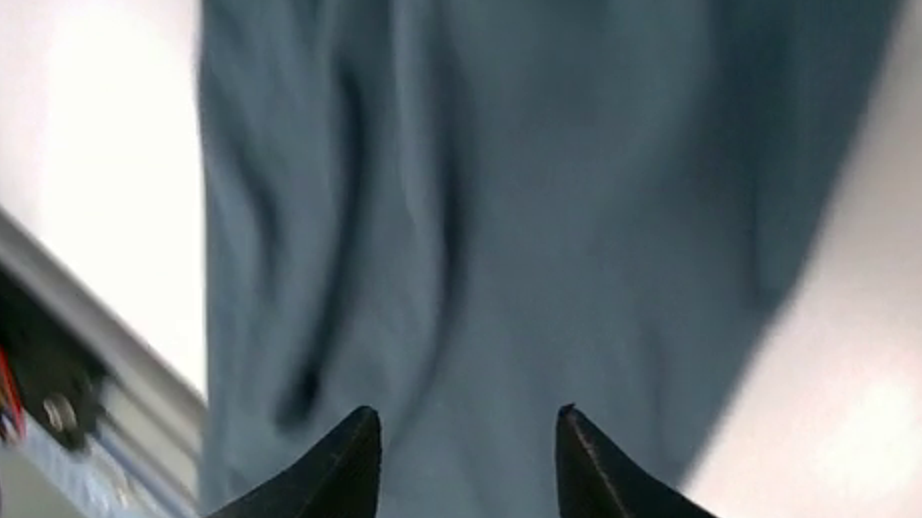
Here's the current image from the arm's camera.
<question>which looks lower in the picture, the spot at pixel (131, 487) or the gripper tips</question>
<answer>the spot at pixel (131, 487)</answer>
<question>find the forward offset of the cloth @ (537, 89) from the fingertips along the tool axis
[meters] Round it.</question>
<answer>0.09</answer>
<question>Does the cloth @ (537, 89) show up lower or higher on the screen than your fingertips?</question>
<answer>higher</answer>
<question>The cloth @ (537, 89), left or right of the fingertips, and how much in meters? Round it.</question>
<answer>0.02 right</answer>
